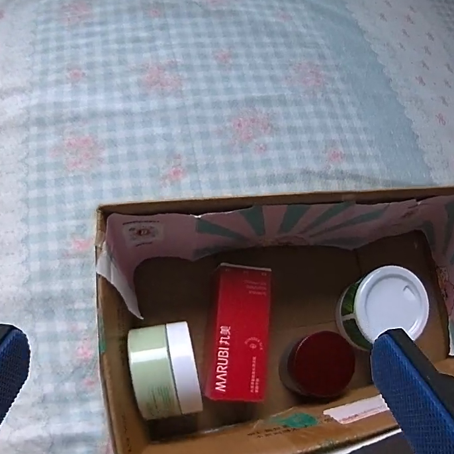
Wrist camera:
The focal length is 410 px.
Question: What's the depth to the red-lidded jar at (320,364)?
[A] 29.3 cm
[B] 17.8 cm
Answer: [A]

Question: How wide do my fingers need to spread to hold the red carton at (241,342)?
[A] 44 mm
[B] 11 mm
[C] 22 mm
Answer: [A]

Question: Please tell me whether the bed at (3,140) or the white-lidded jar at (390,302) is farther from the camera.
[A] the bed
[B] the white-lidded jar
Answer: [A]

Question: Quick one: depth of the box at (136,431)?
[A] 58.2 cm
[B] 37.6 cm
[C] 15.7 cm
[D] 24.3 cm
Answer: [D]

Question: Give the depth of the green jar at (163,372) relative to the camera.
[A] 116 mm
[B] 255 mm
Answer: [B]

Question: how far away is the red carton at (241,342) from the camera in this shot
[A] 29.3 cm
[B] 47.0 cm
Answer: [A]

